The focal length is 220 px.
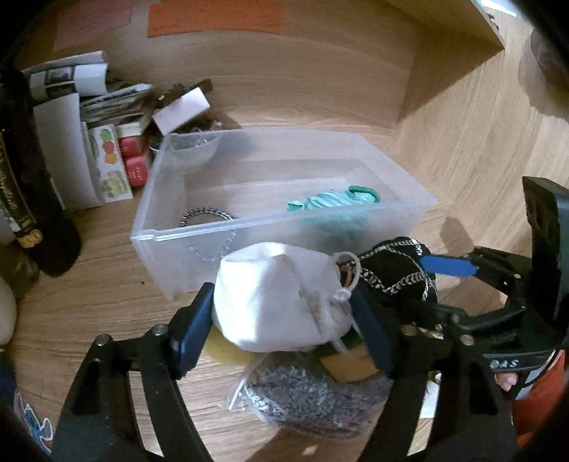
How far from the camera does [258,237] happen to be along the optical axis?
0.442ft

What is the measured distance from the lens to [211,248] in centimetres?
12.7

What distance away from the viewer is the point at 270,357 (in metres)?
0.107

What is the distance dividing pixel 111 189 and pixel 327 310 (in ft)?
0.932

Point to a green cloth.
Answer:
[334,203]

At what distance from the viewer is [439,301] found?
178 millimetres

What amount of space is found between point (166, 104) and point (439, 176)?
19.42 inches

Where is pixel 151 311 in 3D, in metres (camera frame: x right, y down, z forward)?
(-0.105, 0.066, 0.143)

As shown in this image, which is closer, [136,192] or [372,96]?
[136,192]

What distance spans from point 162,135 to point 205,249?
200mm

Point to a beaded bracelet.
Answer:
[206,217]

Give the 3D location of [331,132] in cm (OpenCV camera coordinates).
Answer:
(6.4, -12.8, 26.6)

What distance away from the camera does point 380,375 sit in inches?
4.14

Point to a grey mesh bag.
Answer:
[313, 395]

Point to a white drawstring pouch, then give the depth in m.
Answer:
(274, 299), 0.089 m

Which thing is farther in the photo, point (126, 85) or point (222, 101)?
point (222, 101)

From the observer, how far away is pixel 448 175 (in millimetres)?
341

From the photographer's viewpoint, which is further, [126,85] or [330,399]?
[126,85]

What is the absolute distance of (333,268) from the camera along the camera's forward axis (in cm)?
11.4

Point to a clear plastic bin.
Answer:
(270,227)

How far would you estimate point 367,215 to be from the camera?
0.154m

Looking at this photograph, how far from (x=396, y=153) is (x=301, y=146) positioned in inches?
12.73
